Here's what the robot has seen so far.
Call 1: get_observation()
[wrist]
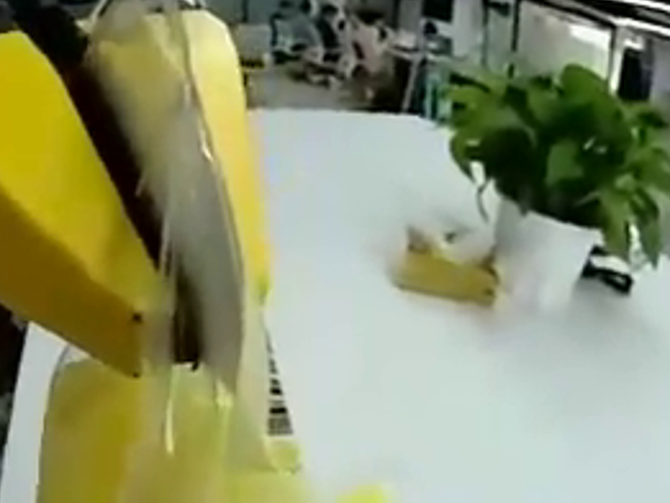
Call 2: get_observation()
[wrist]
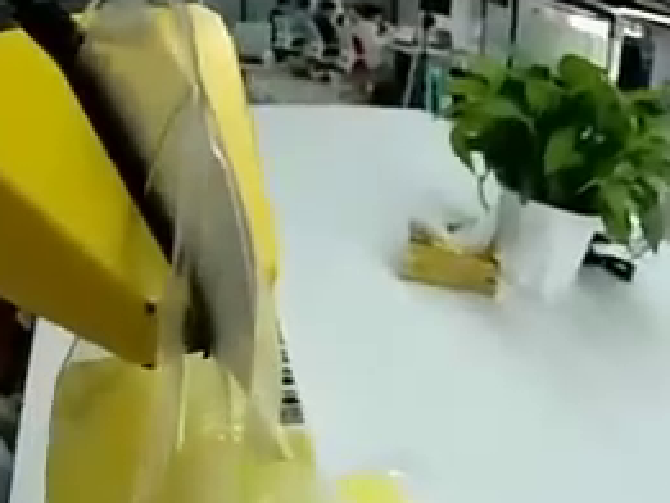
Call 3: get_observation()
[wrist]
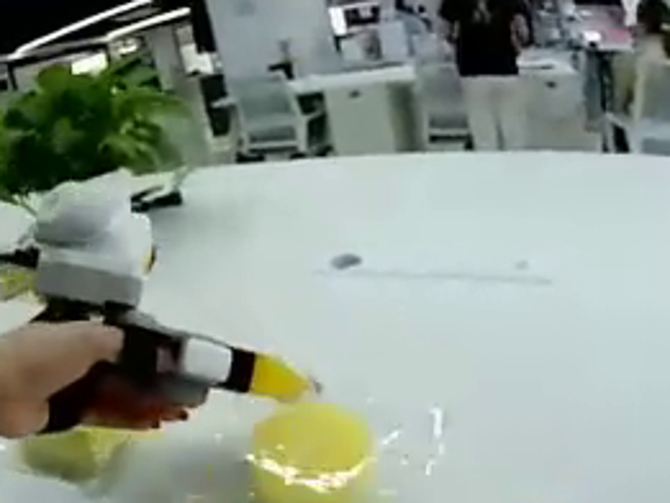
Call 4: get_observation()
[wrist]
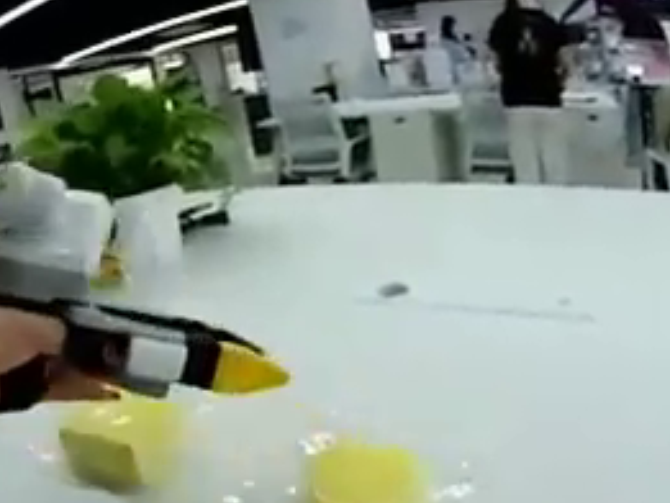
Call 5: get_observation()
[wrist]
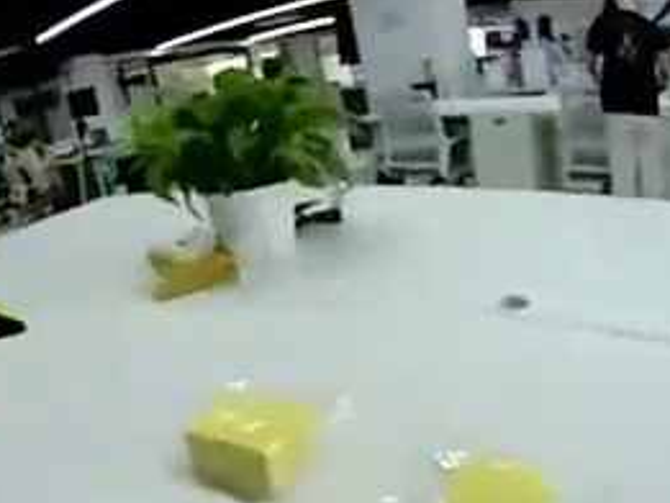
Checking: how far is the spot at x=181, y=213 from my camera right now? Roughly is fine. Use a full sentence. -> The spot at x=181, y=213 has a depth from the camera of 139 cm.
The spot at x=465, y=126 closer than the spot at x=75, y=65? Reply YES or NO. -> YES
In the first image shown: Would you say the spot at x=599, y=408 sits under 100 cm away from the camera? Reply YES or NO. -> YES
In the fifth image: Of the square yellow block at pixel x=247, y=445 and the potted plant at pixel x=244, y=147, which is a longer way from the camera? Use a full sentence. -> Measured from the camera, the farther of the square yellow block at pixel x=247, y=445 and the potted plant at pixel x=244, y=147 is the potted plant.
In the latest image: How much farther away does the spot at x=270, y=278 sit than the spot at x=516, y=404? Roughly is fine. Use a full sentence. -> Relative to the camera, the spot at x=270, y=278 is deeper than the spot at x=516, y=404 by 37 cm.
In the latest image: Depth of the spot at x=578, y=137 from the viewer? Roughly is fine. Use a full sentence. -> The depth of the spot at x=578, y=137 is 295 cm.
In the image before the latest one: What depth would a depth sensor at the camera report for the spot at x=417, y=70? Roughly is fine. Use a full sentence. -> From where the picture was taken, the spot at x=417, y=70 is about 555 cm away.
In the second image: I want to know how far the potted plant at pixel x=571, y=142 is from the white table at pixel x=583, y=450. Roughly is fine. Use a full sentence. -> Taking depth into account, the potted plant at pixel x=571, y=142 and the white table at pixel x=583, y=450 are 32 cm apart.
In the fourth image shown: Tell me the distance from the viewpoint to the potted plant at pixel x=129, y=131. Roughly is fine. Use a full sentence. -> Measured from the camera, the potted plant at pixel x=129, y=131 is 78 cm away.
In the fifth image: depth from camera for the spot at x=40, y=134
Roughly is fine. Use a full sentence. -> From the lens, the spot at x=40, y=134 is about 503 cm away.
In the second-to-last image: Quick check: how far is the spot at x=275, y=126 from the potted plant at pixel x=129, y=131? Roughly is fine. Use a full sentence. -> The estimated distance from the potted plant at pixel x=129, y=131 to the spot at x=275, y=126 is 318 cm.
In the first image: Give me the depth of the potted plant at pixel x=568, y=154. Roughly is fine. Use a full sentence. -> The z-distance from the camera to the potted plant at pixel x=568, y=154 is 58 cm.
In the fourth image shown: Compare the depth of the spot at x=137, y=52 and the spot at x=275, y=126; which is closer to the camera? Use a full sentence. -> Between the spot at x=137, y=52 and the spot at x=275, y=126, the one that comes first in depth is the spot at x=275, y=126.
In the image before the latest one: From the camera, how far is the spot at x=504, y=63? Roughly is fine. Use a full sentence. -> The spot at x=504, y=63 sits 271 cm from the camera.
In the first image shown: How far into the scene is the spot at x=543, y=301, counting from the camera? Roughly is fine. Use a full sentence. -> The spot at x=543, y=301 appears at a camera distance of 71 cm.
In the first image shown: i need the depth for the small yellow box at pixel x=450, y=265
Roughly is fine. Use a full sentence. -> Measured from the camera, the small yellow box at pixel x=450, y=265 is 68 cm away.
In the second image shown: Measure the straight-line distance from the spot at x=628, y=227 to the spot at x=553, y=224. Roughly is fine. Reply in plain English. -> Straight-line distance, the spot at x=628, y=227 to the spot at x=553, y=224: 10 cm.
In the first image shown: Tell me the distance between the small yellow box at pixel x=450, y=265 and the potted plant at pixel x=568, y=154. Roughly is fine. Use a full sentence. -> In the real scene, the small yellow box at pixel x=450, y=265 and the potted plant at pixel x=568, y=154 are separated by 21 cm, point to point.
